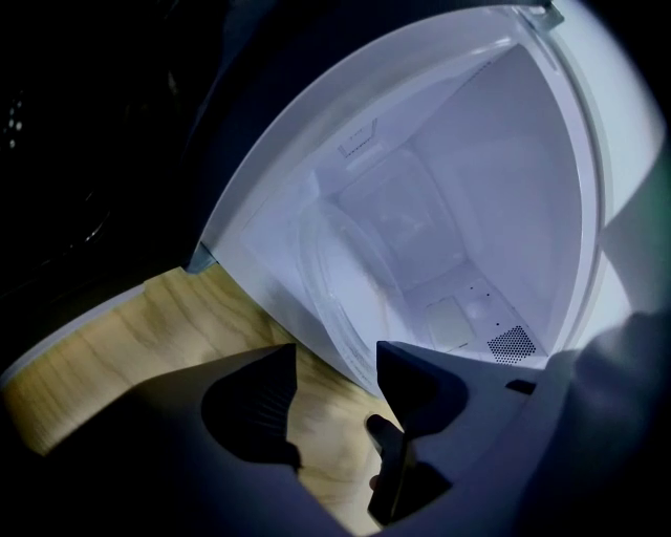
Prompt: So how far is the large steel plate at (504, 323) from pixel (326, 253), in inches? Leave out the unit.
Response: Can't see any large steel plate.

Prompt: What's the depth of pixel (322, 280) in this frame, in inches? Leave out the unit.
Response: 5.1

